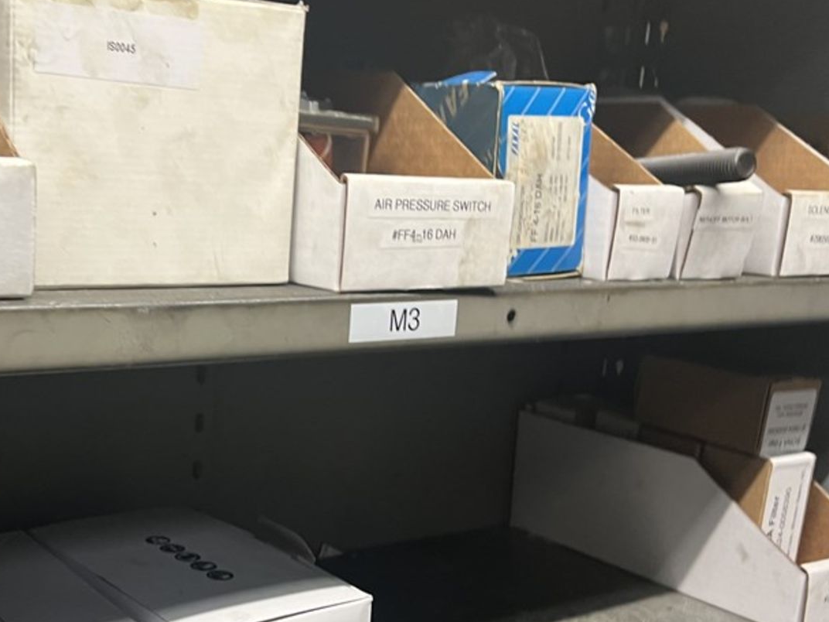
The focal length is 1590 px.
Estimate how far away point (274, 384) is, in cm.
125.5
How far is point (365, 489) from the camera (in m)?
1.344
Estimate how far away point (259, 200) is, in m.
0.890
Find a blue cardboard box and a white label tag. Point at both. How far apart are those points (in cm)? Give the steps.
Blue cardboard box: at (527, 158), depth ≈ 96.3 cm
White label tag: at (116, 45), depth ≈ 83.4 cm
Gap in the image plane ≈ 24.3 cm
Depth gap = 96.3 - 83.4 = 12.9 cm
Total distance = √(gap in the image plane² + depth gap²) = √(24.3² + 12.9²) = 27.5 cm
